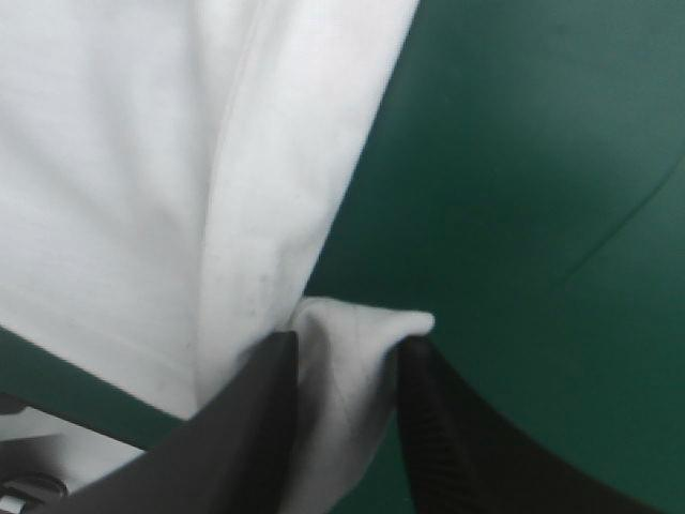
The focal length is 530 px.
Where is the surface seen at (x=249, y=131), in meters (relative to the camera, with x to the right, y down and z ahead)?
(-0.020, -0.022, 0.116)

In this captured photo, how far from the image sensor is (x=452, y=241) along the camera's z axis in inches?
5.10

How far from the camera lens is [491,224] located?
0.416ft

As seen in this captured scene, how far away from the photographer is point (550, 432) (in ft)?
0.492

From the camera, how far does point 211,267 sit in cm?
12.5

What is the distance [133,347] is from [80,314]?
19 mm

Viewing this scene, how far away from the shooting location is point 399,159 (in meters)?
0.123

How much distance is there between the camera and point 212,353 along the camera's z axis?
131 millimetres

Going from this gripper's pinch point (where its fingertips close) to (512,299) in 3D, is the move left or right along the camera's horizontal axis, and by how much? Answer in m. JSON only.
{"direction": "right", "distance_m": 0.042}

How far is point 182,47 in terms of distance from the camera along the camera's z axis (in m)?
0.120

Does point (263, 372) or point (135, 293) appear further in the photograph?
point (135, 293)

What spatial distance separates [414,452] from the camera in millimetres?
100

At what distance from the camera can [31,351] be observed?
175 millimetres

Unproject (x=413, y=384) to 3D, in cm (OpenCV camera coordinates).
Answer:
(1.4, 2.9, 10.1)

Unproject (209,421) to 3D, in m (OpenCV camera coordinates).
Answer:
(-0.020, 0.029, 0.082)

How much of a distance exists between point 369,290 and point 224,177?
0.048 metres

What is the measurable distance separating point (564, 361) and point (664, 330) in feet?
0.081

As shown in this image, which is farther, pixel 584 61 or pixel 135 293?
pixel 135 293

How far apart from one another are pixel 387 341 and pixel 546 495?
5.5cm

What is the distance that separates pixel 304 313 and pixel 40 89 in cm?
8.3

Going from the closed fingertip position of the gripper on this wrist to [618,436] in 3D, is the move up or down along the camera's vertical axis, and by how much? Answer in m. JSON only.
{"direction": "down", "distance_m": 0.024}

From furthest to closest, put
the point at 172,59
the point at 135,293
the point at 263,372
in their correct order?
the point at 135,293, the point at 172,59, the point at 263,372

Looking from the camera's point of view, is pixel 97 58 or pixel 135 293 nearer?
pixel 97 58

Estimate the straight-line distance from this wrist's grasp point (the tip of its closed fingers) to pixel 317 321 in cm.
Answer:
1.3

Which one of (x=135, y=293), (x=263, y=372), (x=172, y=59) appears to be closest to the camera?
(x=263, y=372)

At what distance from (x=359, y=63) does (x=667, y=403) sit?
11.9 centimetres

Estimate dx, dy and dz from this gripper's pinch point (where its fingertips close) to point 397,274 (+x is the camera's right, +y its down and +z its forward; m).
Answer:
(0.013, -0.021, 0.014)
